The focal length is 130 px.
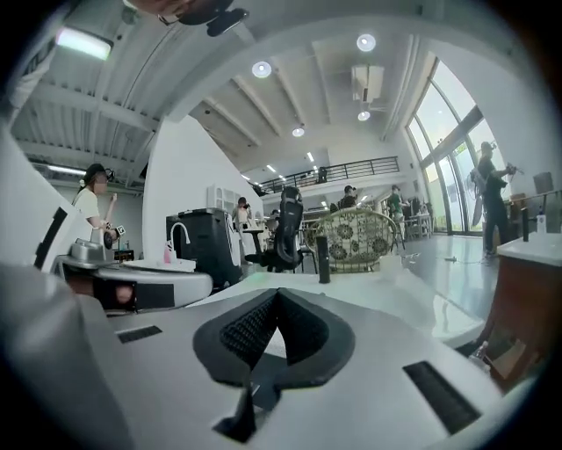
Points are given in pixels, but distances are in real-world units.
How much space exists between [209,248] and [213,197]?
1.80 m

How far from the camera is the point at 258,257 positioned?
51.27 inches

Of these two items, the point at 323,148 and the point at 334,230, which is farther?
the point at 323,148

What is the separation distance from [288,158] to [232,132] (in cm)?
304.7

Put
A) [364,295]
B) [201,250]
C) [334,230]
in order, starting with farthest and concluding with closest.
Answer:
[201,250] → [334,230] → [364,295]

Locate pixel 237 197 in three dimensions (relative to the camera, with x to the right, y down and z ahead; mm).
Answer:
(-1176, -724, 3605)

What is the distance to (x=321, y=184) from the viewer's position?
5.58 meters

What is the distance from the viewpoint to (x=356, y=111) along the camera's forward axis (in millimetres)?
4073

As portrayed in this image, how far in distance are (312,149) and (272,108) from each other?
2527 mm

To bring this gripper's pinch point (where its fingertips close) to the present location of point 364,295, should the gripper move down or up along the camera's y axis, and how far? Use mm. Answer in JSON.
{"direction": "down", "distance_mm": 164}

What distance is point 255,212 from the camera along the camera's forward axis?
15.403ft

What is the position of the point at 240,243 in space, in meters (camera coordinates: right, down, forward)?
(-0.905, 0.484, 2.977)

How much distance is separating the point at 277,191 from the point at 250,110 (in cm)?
399.8

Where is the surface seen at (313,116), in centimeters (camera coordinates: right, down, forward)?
(148.8, -469.7, 482.8)

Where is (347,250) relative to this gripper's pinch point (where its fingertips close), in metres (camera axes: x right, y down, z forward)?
(0.342, 0.081, 0.499)

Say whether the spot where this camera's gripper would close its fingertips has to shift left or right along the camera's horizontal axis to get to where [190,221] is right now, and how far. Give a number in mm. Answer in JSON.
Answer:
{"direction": "left", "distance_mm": 1079}

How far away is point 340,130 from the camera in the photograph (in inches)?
193.23

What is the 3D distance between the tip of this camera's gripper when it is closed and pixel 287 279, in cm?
47.8

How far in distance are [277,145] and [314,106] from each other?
2.50 metres

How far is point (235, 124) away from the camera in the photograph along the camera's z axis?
4.96 metres

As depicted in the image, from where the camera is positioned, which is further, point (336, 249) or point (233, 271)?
point (233, 271)

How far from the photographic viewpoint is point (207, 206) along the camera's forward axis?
111.93 inches

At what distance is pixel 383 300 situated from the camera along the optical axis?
0.907 ft

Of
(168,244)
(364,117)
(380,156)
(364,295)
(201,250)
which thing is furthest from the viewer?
(380,156)

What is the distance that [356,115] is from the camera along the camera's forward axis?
428.0 centimetres

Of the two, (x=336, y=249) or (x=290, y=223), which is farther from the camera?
(x=290, y=223)

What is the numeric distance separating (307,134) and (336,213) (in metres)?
6.43
